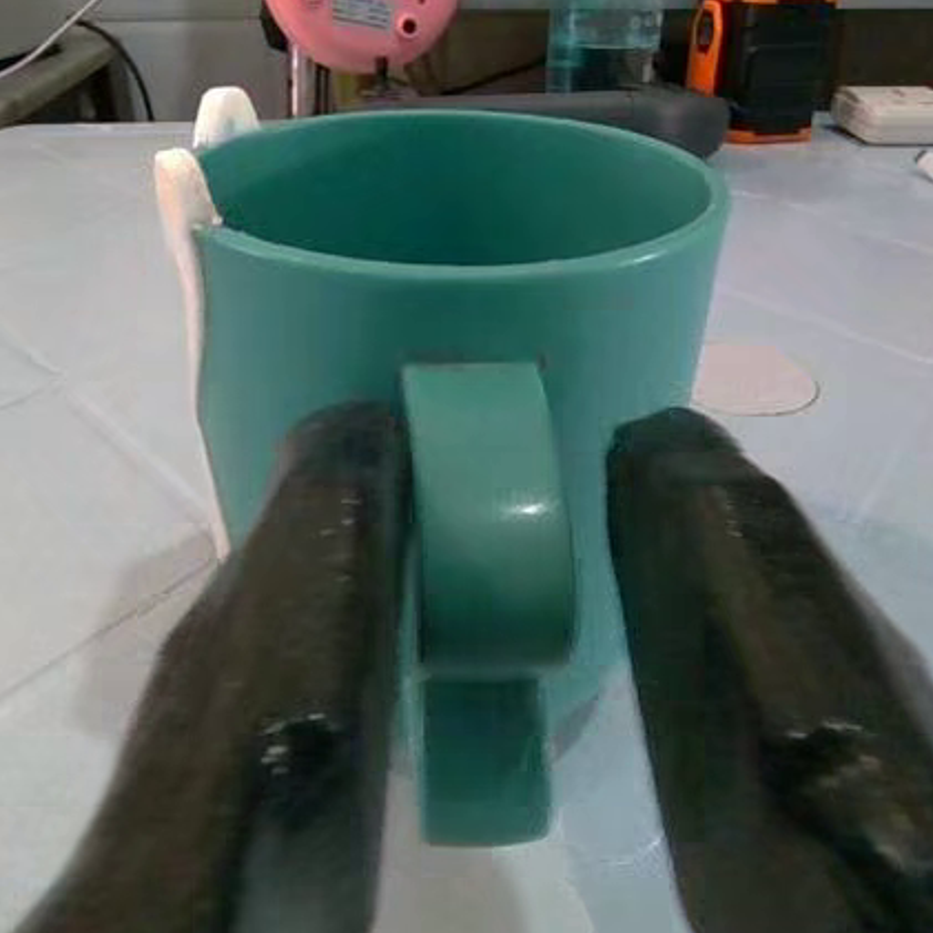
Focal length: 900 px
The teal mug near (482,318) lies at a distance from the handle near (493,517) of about 1.1 in.
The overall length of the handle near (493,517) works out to 2.2 in.
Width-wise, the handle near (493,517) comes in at 0.6 in.
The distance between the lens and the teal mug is 4.2 in.
